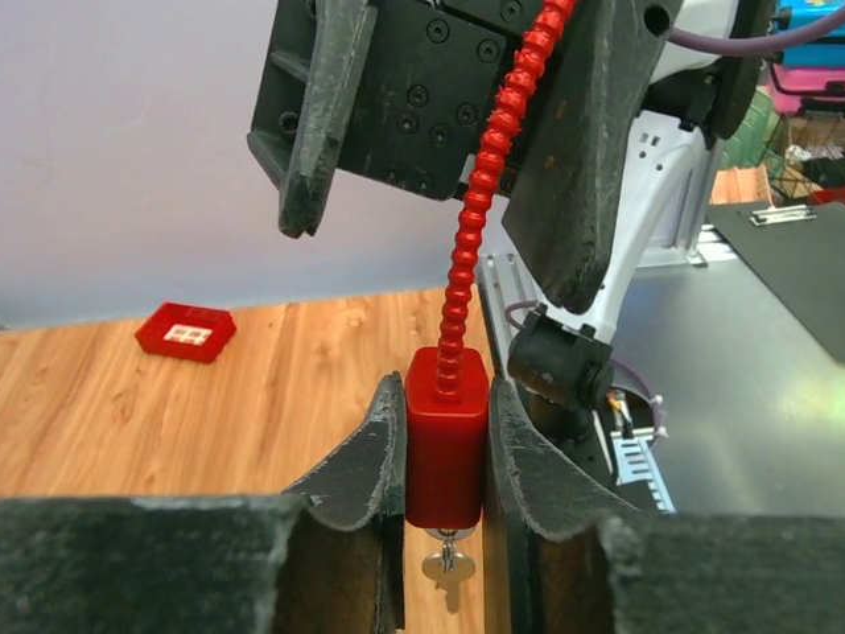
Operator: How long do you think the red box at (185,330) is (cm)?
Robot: 11.0
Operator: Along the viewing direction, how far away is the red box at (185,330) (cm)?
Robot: 71.2
